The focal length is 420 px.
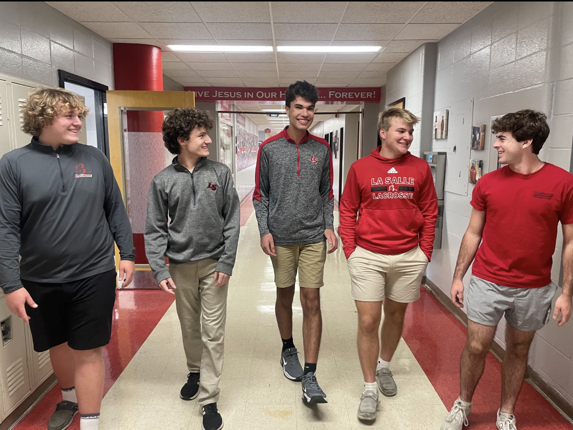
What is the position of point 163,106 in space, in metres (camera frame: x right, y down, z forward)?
(-1.23, -1.08, 4.23)

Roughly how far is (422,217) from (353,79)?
17.6 ft

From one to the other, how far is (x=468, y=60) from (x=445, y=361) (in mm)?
2532

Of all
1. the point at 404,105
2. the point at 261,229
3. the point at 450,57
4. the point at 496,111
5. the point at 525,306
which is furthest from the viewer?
the point at 404,105

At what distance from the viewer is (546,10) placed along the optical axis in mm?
2518

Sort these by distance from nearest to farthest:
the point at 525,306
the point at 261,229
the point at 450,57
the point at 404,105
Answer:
1. the point at 525,306
2. the point at 261,229
3. the point at 450,57
4. the point at 404,105

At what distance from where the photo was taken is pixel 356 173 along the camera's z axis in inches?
89.0

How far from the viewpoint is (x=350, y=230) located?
2299 mm

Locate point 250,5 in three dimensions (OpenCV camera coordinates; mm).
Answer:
(-293, -1723, 3488)

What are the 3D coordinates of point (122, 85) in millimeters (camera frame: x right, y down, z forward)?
(-1784, -1401, 4613)

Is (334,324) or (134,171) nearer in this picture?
(334,324)

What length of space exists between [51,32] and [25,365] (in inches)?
98.3

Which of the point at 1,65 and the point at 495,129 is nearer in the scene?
the point at 495,129

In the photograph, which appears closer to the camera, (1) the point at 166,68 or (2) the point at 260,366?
(2) the point at 260,366

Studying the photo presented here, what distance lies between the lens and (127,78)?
464 cm

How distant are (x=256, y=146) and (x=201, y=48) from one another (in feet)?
51.4

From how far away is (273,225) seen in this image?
240 cm

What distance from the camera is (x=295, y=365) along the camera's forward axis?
2.63 meters

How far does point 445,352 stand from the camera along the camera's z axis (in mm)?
3004

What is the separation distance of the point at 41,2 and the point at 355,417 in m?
3.58

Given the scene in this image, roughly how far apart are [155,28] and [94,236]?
2954 millimetres

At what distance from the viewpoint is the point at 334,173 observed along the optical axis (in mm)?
14250

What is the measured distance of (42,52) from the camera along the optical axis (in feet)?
10.3
